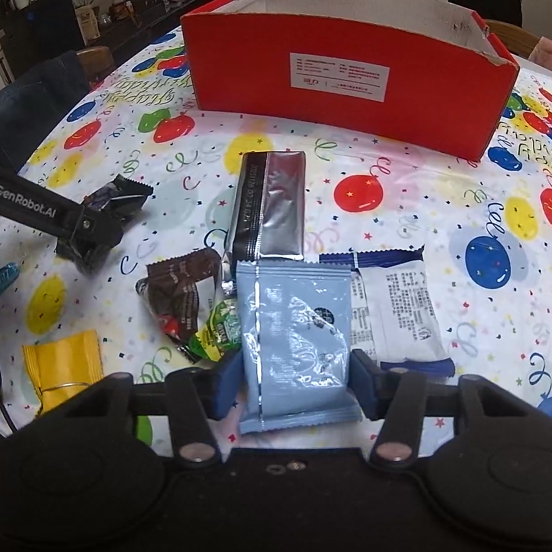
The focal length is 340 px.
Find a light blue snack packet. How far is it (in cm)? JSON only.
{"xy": [295, 308], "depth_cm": 14.8}
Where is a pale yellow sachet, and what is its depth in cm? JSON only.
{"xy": [61, 368], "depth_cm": 15.3}
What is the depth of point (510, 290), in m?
0.20
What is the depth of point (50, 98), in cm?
41.8
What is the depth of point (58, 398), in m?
0.14
